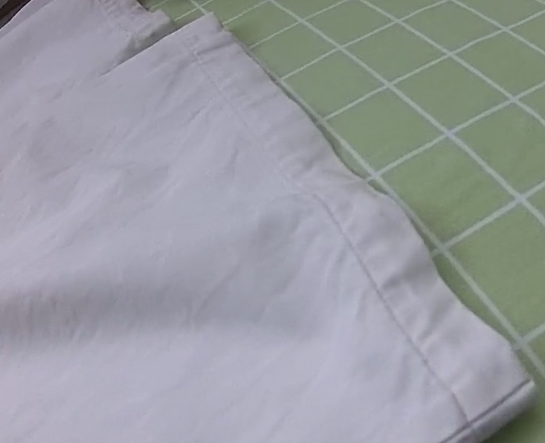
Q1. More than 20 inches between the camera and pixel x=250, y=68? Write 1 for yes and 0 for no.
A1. 0

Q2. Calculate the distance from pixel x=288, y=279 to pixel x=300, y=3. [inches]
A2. 8.6

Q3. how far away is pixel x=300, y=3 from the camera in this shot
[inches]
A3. 13.2

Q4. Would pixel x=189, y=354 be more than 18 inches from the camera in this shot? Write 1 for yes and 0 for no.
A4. 0

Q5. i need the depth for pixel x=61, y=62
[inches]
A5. 15.9

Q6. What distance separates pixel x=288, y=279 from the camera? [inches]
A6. 7.5

